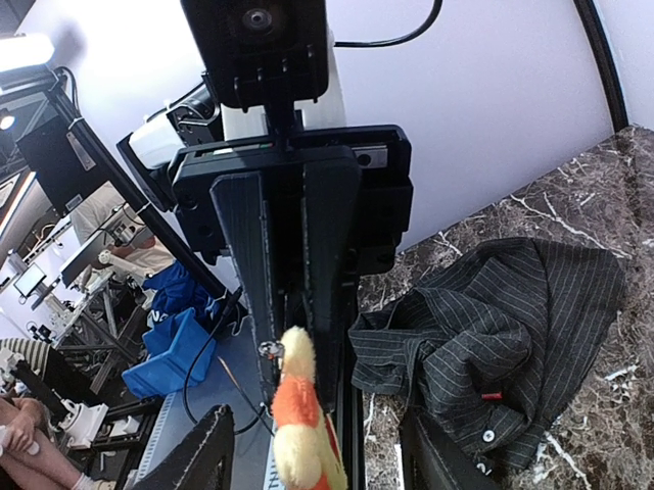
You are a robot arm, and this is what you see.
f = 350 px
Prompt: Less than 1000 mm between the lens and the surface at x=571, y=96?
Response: Yes.

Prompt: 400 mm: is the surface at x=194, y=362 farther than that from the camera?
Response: Yes.

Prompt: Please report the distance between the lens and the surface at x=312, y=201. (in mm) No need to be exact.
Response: 119

